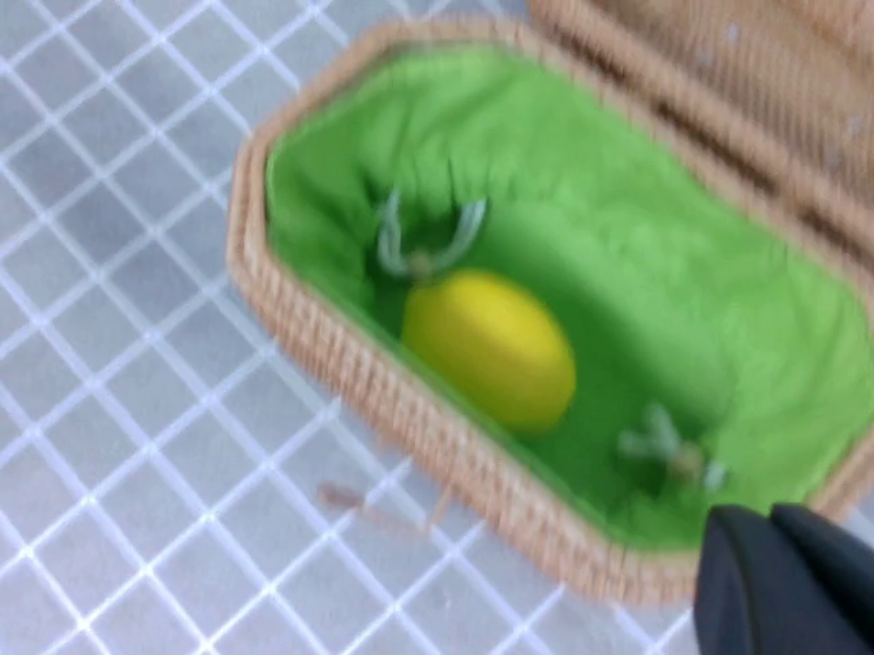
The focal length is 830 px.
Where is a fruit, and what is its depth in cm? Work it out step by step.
Position in the image: (474, 326)
Endpoints: (428, 284), (567, 407)
Size in the image = √((567 − 428)² + (407 − 284)²) = 186 px
Actual size ≈ 9.5 cm
Depth = focal length × actual size ÷ size in the image = 830 × 9.5 ÷ 186 = 42.4 cm
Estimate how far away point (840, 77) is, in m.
0.452
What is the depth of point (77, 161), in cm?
45.6
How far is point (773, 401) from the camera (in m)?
0.385
